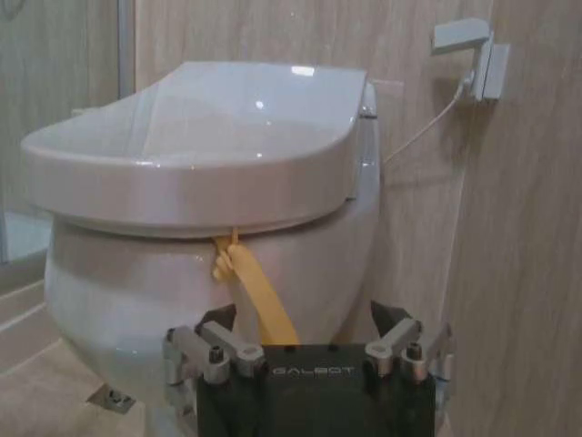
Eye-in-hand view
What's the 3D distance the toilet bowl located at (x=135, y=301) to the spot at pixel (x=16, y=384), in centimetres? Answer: Close to 64.8 centimetres.
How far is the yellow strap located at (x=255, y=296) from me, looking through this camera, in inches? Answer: Looks like 8.2 inches.
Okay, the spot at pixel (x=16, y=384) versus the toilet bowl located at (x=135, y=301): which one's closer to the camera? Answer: the toilet bowl located at (x=135, y=301)
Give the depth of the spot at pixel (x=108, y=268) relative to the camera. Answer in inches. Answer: Roughly 9.0 inches from the viewpoint.
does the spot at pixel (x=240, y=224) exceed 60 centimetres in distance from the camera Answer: no
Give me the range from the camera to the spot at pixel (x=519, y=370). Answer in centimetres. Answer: Its depth is about 43.7 centimetres.
